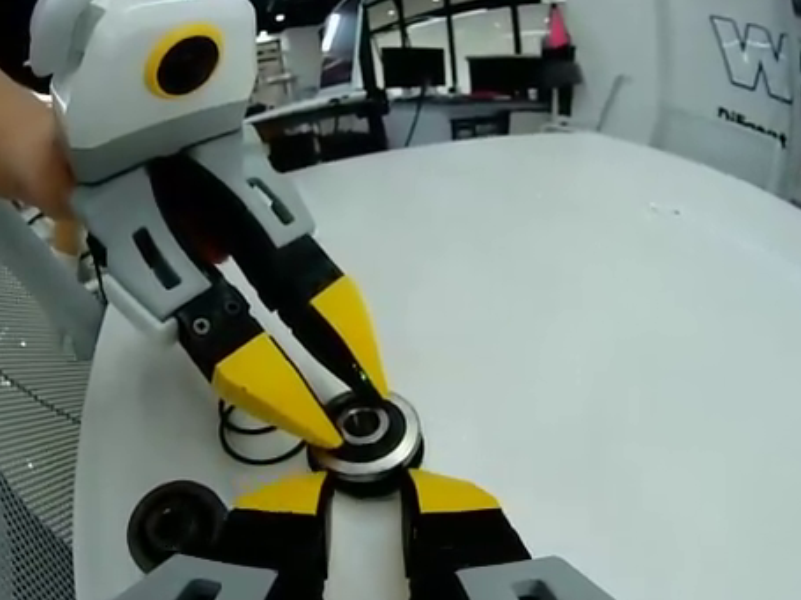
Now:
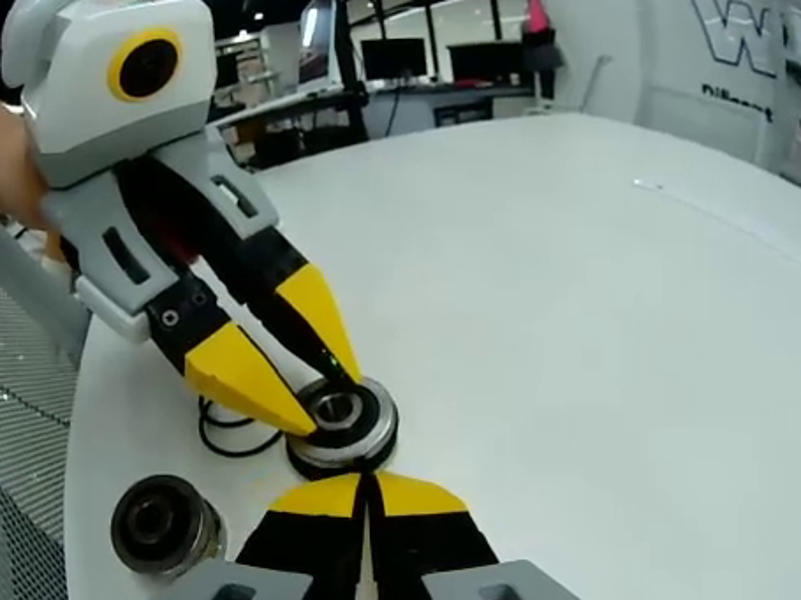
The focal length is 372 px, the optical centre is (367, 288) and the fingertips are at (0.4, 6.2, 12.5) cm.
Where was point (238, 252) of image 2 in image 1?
[273, 260]
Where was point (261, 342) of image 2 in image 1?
[291, 352]
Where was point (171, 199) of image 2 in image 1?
[205, 201]
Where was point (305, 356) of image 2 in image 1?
[335, 369]
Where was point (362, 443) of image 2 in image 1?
[388, 458]
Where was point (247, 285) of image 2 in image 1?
[278, 293]
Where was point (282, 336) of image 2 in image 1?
[313, 348]
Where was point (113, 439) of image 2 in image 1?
[127, 439]
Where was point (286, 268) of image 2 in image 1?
[320, 279]
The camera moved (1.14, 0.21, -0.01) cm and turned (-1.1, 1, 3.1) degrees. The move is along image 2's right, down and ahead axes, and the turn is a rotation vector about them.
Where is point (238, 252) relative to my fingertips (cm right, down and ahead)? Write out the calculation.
Same point in image 1: (273, 260)
Lens distortion: too large to triangulate
Depth by eye ≈ 13.2 cm
Right of the camera ≈ -4.8 cm
Down from the camera ≈ -1.3 cm
Offset = (right, down, depth) - fingertips = (-4.8, -1.3, 13.2) - (0.4, 6.2, 12.5) = (-5.2, -7.5, 0.7) cm
Between the fingers? no
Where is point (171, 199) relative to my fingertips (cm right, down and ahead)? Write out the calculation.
Same point in image 1: (205, 201)
Lens distortion: too large to triangulate
Depth by eye ≈ 13.7 cm
Right of the camera ≈ -8.2 cm
Down from the camera ≈ -3.7 cm
Offset = (right, down, depth) - fingertips = (-8.2, -3.7, 13.7) - (0.4, 6.2, 12.5) = (-8.6, -9.9, 1.2) cm
Between the fingers? no
